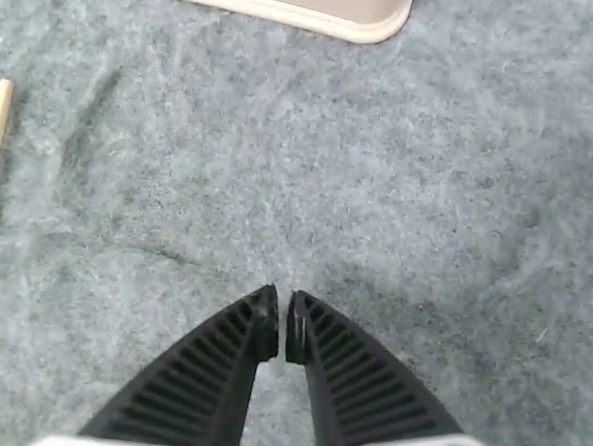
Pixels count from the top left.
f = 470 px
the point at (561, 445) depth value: 139 millimetres
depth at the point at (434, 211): 165 millimetres
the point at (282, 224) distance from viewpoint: 167 millimetres
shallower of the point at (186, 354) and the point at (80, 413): the point at (186, 354)
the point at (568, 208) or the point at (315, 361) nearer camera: the point at (315, 361)
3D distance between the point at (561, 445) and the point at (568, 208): 76 millimetres
